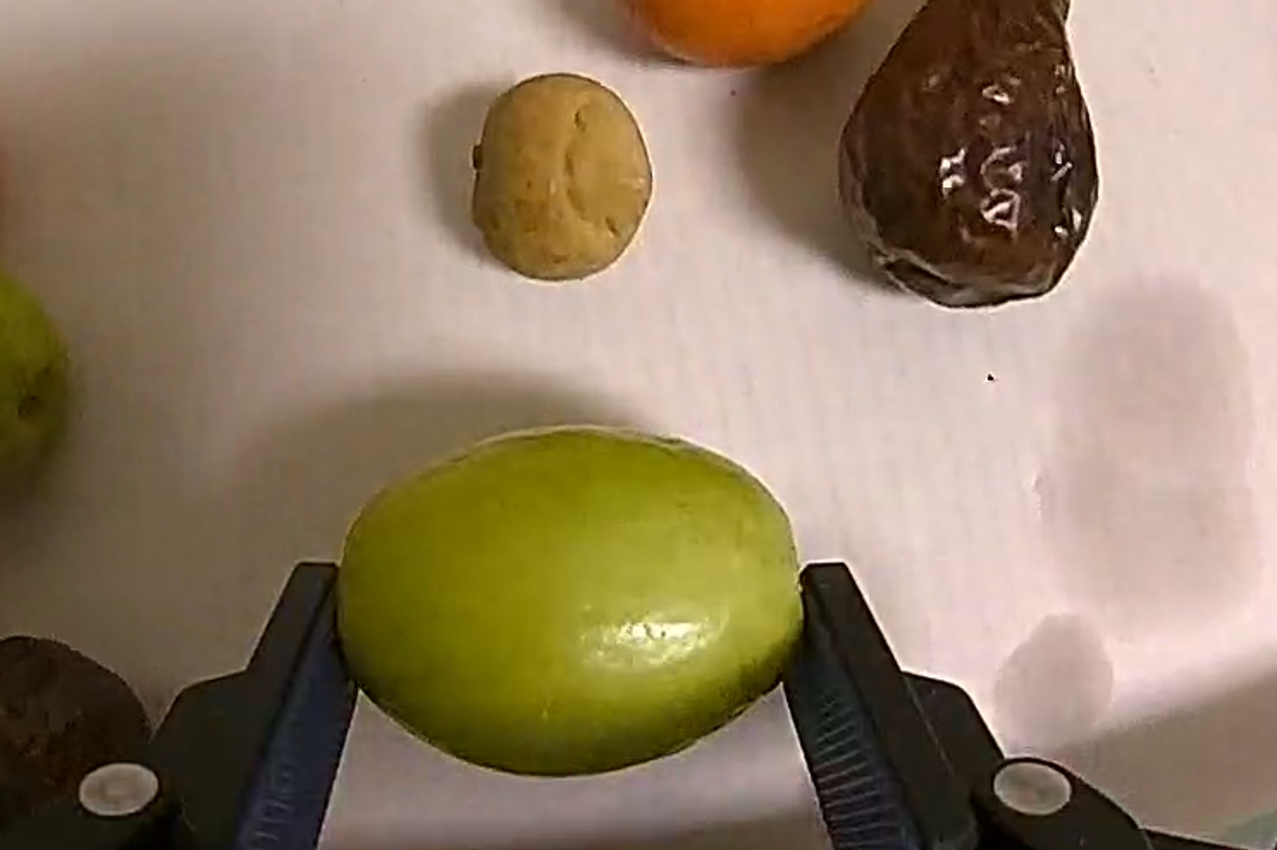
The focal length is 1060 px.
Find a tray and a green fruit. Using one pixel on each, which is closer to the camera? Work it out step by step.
Tray: pixel (1269, 522), depth ≈ 12.1 cm
Green fruit: pixel (570, 599), depth ≈ 9.7 cm
Depths: 9.7 < 12.1
Answer: green fruit
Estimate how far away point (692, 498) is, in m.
0.105
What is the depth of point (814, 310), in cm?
13.8
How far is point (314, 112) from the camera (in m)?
0.159
